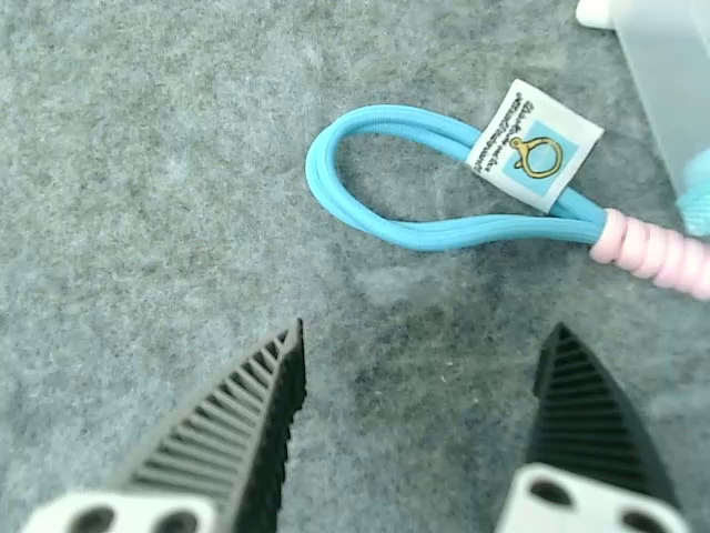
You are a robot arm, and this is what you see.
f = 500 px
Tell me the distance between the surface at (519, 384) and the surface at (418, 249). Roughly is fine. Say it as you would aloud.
fifty-one millimetres
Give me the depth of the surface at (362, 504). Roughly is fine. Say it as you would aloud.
one hundred fifty-two millimetres
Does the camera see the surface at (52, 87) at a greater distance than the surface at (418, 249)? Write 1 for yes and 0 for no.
1
